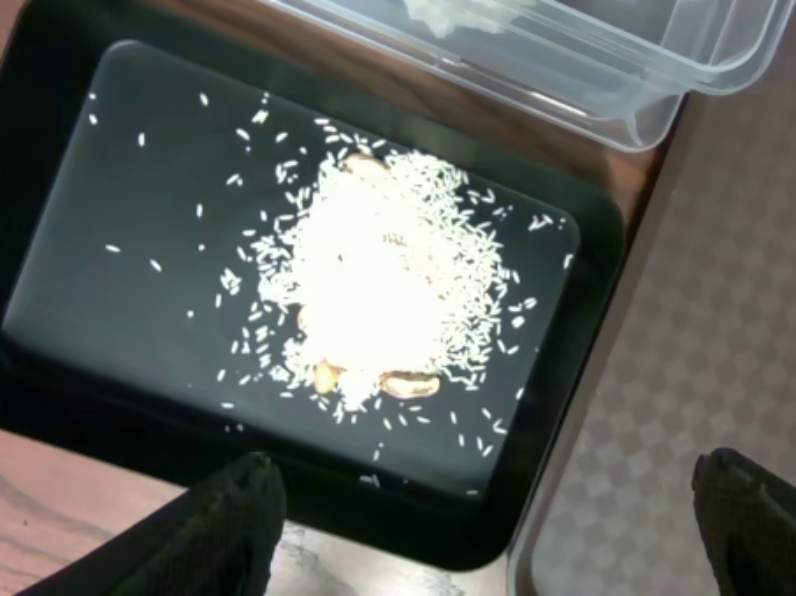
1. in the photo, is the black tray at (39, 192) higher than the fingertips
Yes.
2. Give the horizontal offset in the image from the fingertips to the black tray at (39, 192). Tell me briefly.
Approximately 20.8 cm to the left.
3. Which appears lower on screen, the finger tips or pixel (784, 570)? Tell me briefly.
In the 2D image, pixel (784, 570) appears lower than the finger tips.
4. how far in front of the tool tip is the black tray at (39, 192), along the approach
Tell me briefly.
About 18.5 cm, forward only.
